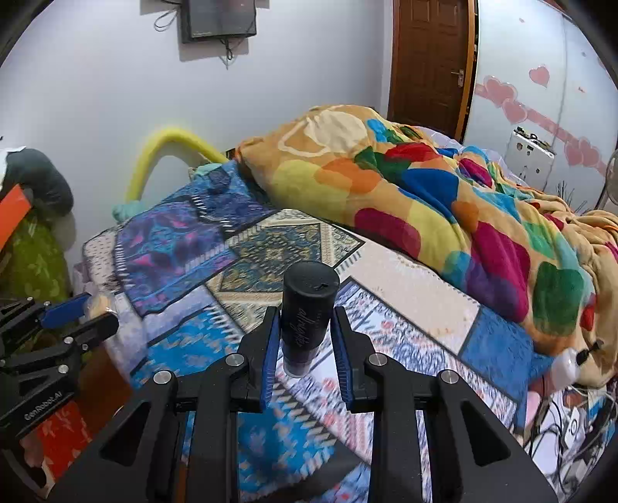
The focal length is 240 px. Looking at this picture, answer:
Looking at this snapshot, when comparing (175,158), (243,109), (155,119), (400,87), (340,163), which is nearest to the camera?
(340,163)

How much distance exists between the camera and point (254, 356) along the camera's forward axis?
7.8cm

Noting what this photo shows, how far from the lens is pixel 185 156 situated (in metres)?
1.034

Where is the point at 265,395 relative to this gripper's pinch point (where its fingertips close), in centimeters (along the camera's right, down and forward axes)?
(-1.3, 0.8, -6.3)

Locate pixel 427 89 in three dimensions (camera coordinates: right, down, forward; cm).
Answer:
(130.3, -172.7, 177.6)

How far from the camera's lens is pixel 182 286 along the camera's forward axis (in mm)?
341

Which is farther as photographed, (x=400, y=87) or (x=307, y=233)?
(x=400, y=87)

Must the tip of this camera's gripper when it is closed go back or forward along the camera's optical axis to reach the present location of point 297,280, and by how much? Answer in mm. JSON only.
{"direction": "back", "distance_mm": 28}

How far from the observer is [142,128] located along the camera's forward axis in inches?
30.81

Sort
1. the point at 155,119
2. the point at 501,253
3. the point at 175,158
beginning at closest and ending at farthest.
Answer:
the point at 501,253, the point at 155,119, the point at 175,158

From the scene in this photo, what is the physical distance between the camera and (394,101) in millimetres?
2122

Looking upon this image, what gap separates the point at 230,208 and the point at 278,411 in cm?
39.1

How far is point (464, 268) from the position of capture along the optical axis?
345 mm

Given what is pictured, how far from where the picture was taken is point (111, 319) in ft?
0.421

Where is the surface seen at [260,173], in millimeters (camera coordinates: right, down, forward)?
(-108, -214, 582)

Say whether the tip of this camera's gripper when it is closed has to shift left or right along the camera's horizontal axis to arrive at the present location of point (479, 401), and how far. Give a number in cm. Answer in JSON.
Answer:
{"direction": "right", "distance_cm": 5.1}

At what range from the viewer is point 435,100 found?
1.792 metres

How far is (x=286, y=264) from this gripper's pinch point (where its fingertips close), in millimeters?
243

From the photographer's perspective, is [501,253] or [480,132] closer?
[501,253]

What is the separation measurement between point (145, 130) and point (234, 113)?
0.524 meters

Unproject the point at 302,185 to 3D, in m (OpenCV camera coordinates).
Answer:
(0.000, -0.153, 0.497)

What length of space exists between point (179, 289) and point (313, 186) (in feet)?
1.076

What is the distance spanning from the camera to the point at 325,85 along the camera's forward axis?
1.517 metres

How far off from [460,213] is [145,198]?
123.2cm

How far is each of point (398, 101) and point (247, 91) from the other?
187.2cm

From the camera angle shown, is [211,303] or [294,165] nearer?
[211,303]

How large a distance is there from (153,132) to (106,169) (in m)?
0.277
